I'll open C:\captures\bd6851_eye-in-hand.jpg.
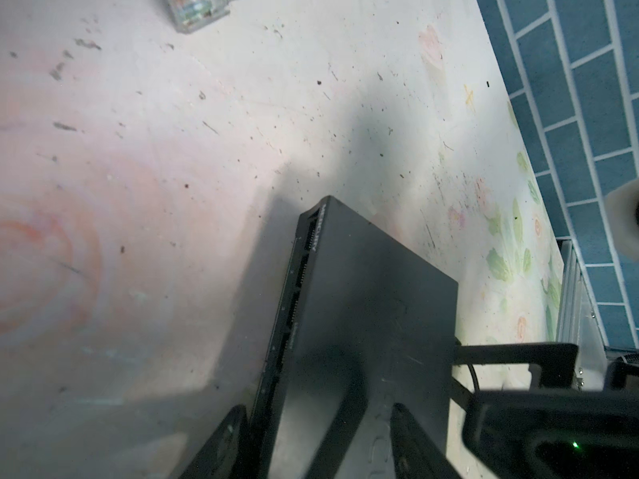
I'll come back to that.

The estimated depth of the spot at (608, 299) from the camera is 50.0 centimetres.
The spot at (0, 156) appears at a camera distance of 6.9 centimetres.
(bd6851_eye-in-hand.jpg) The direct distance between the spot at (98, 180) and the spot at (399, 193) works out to 15.2 centimetres.
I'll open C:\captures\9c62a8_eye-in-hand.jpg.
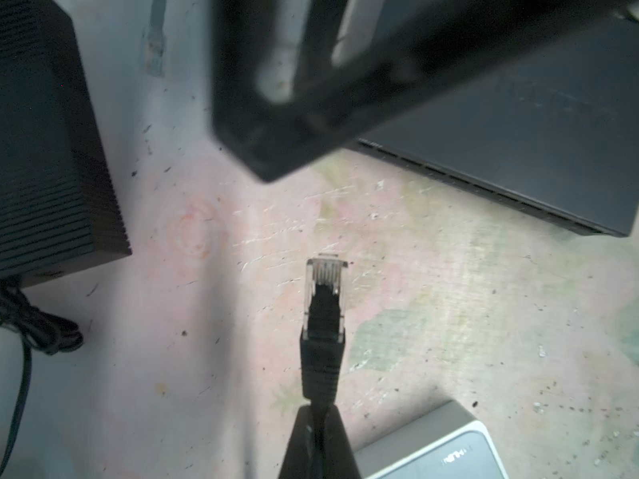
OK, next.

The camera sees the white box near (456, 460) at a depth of 13.3 centimetres.
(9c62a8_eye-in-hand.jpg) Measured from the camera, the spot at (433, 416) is 15.2 centimetres away.
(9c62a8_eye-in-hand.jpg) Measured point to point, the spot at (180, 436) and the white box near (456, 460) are 15.6 centimetres apart.
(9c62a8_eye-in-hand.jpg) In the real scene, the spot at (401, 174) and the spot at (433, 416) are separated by 13.7 centimetres, point to point.
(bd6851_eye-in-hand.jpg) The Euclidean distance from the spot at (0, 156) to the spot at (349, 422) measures 12.4 centimetres.
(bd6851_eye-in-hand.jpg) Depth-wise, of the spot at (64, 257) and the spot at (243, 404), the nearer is the spot at (64, 257).
